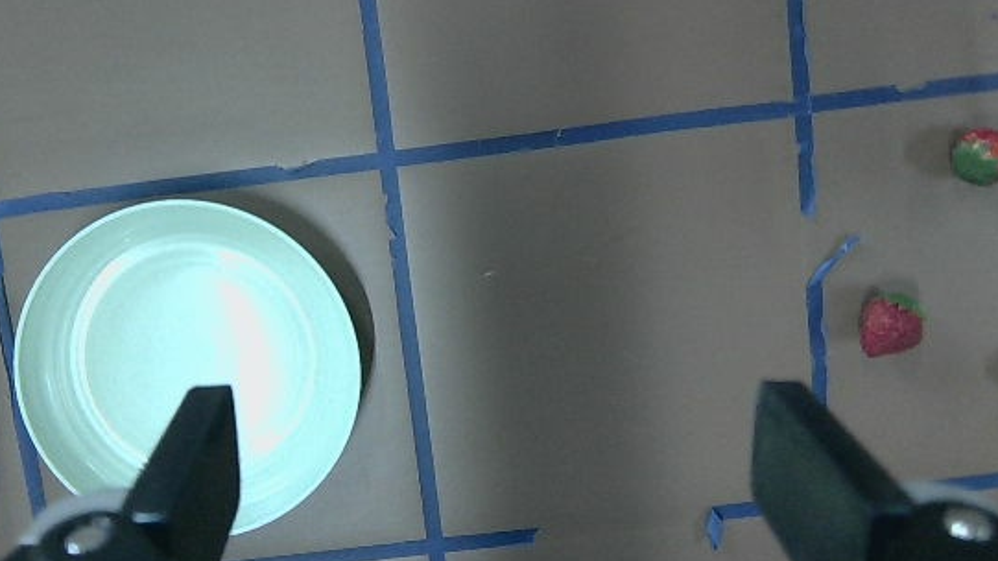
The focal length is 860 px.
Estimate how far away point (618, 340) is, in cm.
50.8
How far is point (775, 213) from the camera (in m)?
0.498
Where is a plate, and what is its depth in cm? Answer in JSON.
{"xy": [178, 296], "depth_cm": 50.3}
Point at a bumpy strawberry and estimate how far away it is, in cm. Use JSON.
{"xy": [890, 320], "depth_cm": 48.0}
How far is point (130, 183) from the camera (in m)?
0.500
